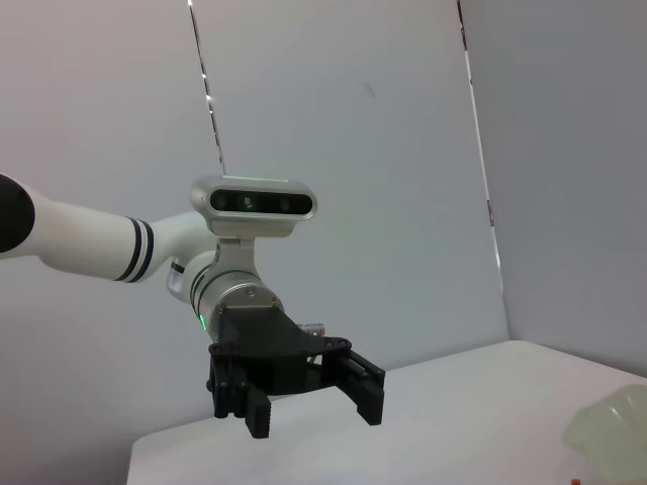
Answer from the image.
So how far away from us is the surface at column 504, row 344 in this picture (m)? Approximately 0.973 meters
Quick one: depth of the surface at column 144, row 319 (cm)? Approximately 84.6 centimeters
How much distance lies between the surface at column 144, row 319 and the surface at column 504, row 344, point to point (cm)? Approximately 55.0 centimeters
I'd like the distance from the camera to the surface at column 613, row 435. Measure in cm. Approximately 51.7 centimeters
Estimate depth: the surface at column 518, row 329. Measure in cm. Approximately 97.2 centimeters
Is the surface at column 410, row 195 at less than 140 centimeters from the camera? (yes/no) Yes
